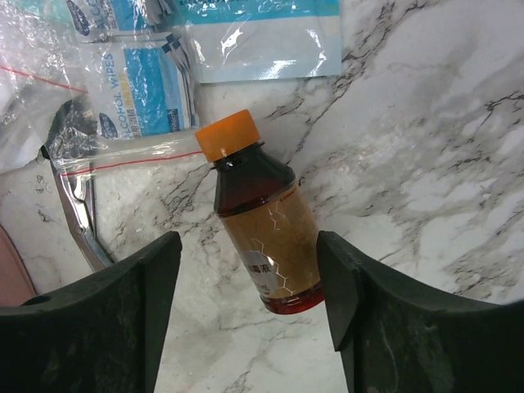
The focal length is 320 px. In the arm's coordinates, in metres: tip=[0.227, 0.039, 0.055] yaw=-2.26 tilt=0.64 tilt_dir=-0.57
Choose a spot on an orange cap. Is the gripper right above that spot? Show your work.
Orange cap: at (228, 136)
Spot straight below the gripper: (248, 237)
Offset right in the picture ≈ -0.009 m
Offset up in the picture ≈ 0.046 m
Picture right, in the arm's axes = (cos(yaw), sin(yaw)) = (cos(-2.26), sin(-2.26)) = (-0.636, -0.772)
Picture up, in the arm's axes = (-sin(yaw), cos(yaw)) = (0.772, -0.636)
Move = offset right · picture right + offset up · picture up = -0.009 · (-0.636, -0.772) + 0.046 · (0.772, -0.636) = (0.041, -0.022) m
Goal = tip + move = (0.227, 0.039) + (0.041, -0.022) = (0.268, 0.017) m
Length of the move = √(0.041² + (-0.022)²) = 0.047 m
Lined up (within 0.02 m)? 0.047 ≥ 0.02, so no
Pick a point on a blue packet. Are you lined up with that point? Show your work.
Blue packet: at (262, 33)
Spot straight below the gripper: (248, 237)
Offset right in the picture ≈ 0.005 m
Offset up in the picture ≈ 0.093 m
Picture right, in the arm's axes = (cos(yaw), sin(yaw)) = (cos(-2.26), sin(-2.26)) = (-0.636, -0.772)
Picture up, in the arm's axes = (-sin(yaw), cos(yaw)) = (0.772, -0.636)
Move = offset right · picture right + offset up · picture up = 0.005 · (-0.636, -0.772) + 0.093 · (0.772, -0.636) = (0.069, -0.063) m
Goal = tip + move = (0.227, 0.039) + (0.069, -0.063) = (0.296, -0.024) m
Length of the move = √(0.069² + (-0.063)²) = 0.093 m
Lined up (within 0.02 m)? 0.093 ≥ 0.02, so no
